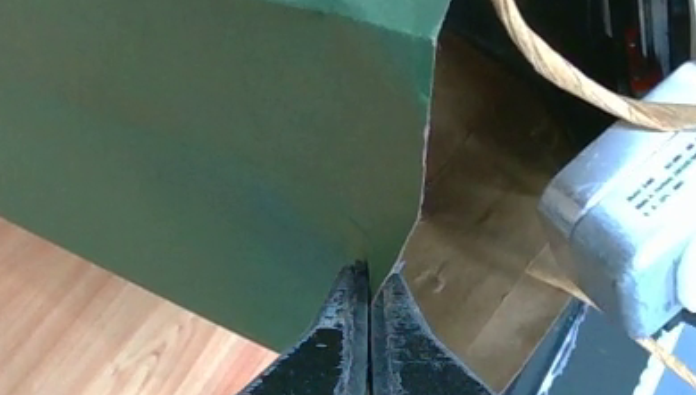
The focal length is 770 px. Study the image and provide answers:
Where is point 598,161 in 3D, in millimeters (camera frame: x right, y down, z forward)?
(46, -7, 140)

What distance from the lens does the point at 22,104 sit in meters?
0.157

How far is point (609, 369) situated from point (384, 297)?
0.346 m

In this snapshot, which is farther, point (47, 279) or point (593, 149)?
point (47, 279)

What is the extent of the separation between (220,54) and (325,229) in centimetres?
3.6

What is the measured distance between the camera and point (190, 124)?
130mm

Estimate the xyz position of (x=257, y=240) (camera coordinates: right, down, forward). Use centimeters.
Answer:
(-1.7, 0.8, 14.7)

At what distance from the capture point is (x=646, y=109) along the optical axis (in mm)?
139

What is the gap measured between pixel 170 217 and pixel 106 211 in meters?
0.023

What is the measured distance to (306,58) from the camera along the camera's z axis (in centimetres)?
10.3

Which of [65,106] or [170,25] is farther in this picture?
[65,106]

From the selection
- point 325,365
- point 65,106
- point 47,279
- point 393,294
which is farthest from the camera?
point 47,279

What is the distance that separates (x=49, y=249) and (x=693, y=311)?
274 mm

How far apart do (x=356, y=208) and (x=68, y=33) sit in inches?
2.22

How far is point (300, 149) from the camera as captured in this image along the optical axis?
0.118 meters

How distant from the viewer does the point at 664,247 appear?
132 millimetres

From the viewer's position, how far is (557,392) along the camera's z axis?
41.5 cm

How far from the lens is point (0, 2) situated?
13.5cm

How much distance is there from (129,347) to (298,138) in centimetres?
25.5

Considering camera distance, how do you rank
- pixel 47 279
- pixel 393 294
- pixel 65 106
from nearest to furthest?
pixel 393 294
pixel 65 106
pixel 47 279

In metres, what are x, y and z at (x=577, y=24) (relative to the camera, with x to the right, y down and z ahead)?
(0.072, -0.054, 0.237)

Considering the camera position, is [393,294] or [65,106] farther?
[65,106]

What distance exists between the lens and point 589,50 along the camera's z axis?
0.763 feet
